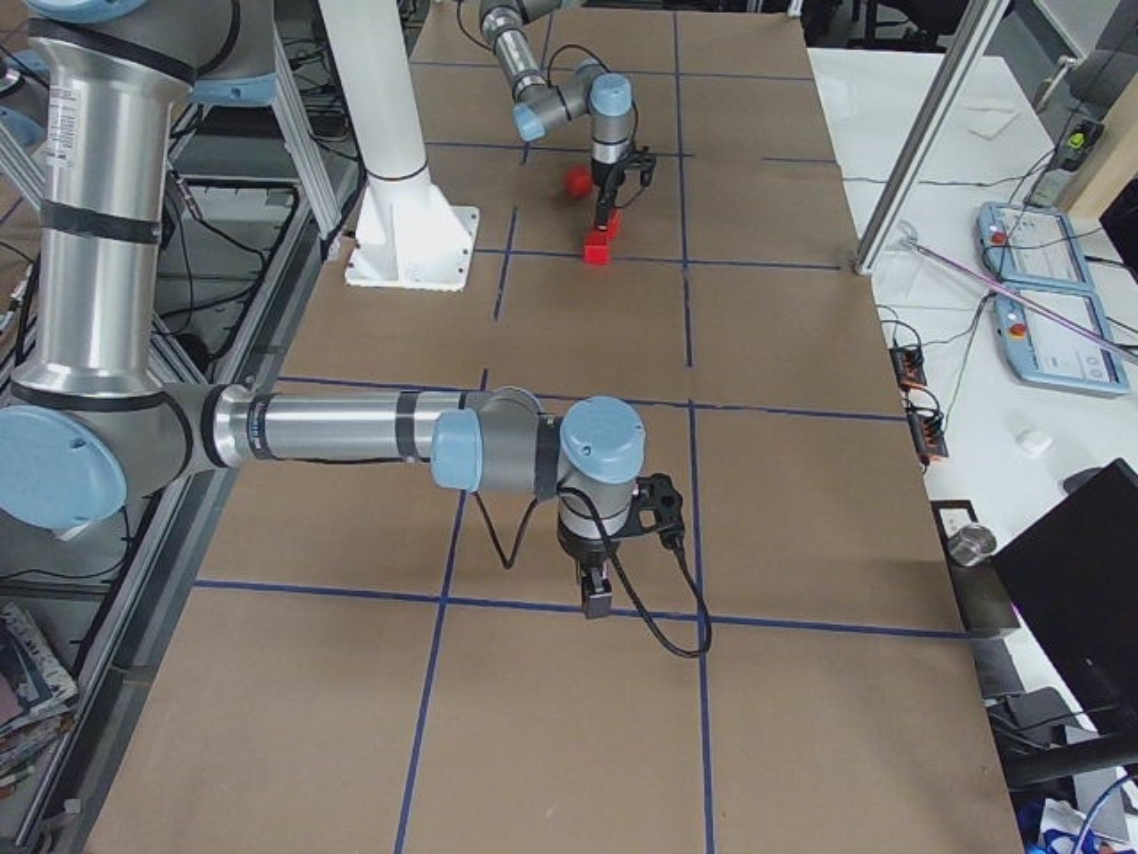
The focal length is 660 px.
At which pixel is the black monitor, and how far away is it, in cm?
(1069, 577), 86.1 cm
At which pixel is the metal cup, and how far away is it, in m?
(968, 547), 1.085 m
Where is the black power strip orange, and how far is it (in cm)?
(907, 362), 138.7 cm
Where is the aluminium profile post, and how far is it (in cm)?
(975, 27), 101.9 cm
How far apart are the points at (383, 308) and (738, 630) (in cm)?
93.7
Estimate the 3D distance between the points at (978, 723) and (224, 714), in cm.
106.3
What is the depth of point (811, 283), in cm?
142.6
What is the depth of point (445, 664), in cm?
96.8
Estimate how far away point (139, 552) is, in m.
1.849
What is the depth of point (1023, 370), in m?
1.394
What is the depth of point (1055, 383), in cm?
138.7
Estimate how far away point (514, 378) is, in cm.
127.5
